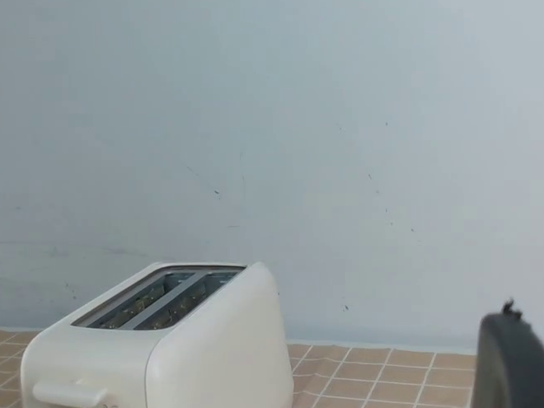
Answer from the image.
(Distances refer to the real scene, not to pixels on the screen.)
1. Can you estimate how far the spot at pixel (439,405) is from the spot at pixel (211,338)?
Approximately 30.4 cm
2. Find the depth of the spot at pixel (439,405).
Approximately 75.4 cm
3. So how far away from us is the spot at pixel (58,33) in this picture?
Approximately 89.6 cm
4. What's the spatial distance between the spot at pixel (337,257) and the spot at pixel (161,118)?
Approximately 26.4 cm
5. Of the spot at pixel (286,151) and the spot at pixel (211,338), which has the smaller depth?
The spot at pixel (211,338)
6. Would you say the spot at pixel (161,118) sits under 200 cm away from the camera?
Yes
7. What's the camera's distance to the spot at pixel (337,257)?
Approximately 86.7 cm
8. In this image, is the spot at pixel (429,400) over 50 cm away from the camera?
Yes
